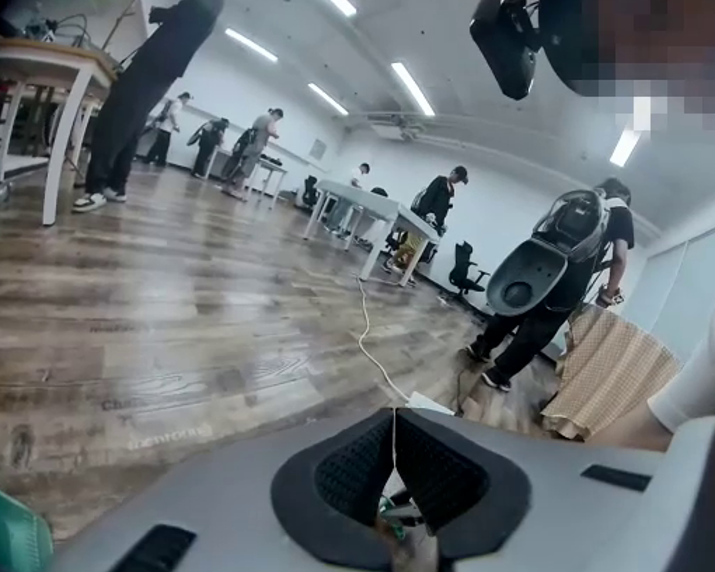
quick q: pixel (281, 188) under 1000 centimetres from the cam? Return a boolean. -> true
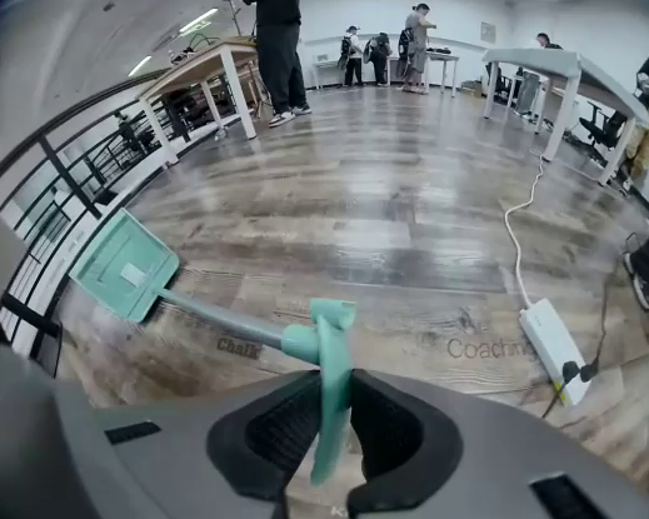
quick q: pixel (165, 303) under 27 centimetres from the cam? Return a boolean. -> false
